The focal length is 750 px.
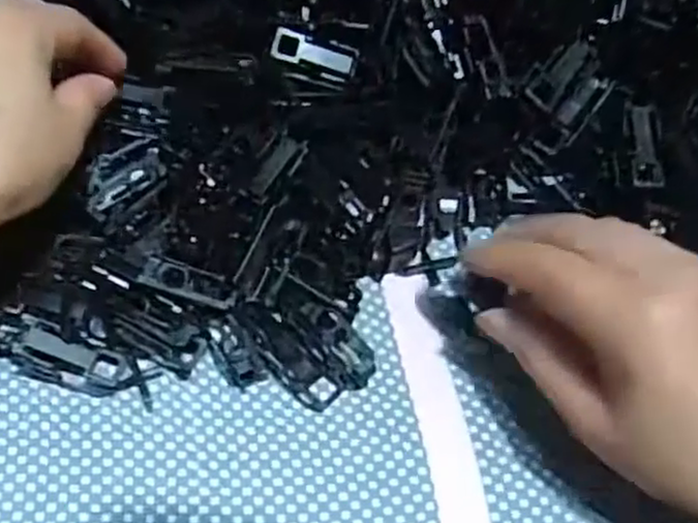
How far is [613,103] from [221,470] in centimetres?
22.3

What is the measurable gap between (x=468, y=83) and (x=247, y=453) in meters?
0.180

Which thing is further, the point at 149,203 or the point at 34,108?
the point at 149,203

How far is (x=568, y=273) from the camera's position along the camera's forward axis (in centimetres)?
24.7

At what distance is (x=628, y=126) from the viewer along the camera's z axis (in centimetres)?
32.2

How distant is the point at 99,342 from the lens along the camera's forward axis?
0.292 m

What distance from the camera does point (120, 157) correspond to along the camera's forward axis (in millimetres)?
317

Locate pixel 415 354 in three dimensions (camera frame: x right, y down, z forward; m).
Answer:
(0.027, 0.038, 0.310)

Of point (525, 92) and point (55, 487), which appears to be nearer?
point (55, 487)

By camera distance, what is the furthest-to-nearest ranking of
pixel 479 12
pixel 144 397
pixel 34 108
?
pixel 479 12
pixel 144 397
pixel 34 108

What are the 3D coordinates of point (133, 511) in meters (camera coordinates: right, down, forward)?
(-0.078, 0.090, 0.269)

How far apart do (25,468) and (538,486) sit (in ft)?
0.630

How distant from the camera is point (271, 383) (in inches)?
11.73

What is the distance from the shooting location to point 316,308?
312 mm

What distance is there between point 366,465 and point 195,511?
65 mm

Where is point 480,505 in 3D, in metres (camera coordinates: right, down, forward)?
(0.049, 0.092, 0.280)

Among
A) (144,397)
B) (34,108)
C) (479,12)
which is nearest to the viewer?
(34,108)

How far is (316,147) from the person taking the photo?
0.333m

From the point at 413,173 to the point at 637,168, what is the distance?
95 millimetres

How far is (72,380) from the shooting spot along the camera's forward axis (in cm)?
29.1

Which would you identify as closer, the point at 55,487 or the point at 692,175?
the point at 55,487

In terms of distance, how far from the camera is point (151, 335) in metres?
0.299

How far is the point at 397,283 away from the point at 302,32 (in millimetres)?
118
